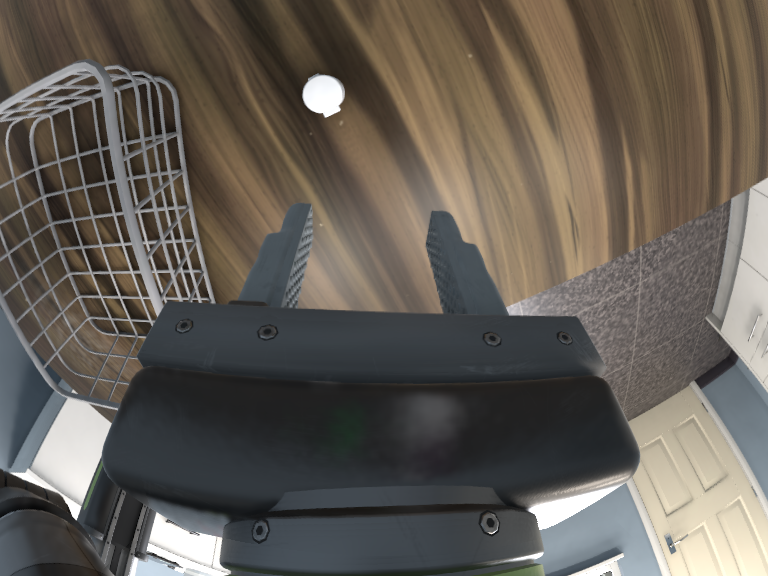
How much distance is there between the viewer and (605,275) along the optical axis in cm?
119.8

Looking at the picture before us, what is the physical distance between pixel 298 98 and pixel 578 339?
204 millimetres

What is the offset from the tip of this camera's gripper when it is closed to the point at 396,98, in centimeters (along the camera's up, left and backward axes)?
(9.0, -1.4, -3.3)

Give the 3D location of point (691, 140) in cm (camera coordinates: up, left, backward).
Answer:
(13.5, -28.2, -20.0)

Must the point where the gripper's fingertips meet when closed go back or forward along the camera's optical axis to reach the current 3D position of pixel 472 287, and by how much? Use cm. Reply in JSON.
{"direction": "back", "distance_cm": 5.0}

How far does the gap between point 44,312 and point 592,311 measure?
1686 mm

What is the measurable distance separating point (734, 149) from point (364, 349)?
0.42 meters

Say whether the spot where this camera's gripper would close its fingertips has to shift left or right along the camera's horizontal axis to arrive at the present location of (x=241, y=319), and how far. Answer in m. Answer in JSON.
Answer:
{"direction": "left", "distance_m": 0.026}

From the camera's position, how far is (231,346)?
0.07 m

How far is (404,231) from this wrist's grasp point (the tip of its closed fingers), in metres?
0.09

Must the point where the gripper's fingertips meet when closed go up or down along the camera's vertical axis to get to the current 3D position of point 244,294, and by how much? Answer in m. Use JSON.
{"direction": "down", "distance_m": 0.032}

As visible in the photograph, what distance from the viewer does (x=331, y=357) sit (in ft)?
0.22

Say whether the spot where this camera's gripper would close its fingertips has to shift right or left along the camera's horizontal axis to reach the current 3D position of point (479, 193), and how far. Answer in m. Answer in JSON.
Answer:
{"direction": "right", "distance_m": 0.075}

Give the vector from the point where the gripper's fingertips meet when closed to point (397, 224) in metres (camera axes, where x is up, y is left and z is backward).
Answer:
(0.015, -0.016, -0.083)

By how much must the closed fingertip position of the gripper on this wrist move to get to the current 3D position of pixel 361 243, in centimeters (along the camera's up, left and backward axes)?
(0.2, 1.0, -9.0)

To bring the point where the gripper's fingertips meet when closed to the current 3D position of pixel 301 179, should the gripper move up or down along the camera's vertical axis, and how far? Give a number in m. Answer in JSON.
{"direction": "up", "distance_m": 0.044}

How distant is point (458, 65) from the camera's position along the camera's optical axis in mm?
182

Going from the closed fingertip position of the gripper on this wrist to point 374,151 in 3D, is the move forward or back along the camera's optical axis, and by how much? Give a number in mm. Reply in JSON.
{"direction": "forward", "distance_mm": 52}

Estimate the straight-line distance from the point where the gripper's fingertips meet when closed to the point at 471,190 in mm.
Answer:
106

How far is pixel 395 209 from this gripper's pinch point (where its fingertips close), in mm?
81
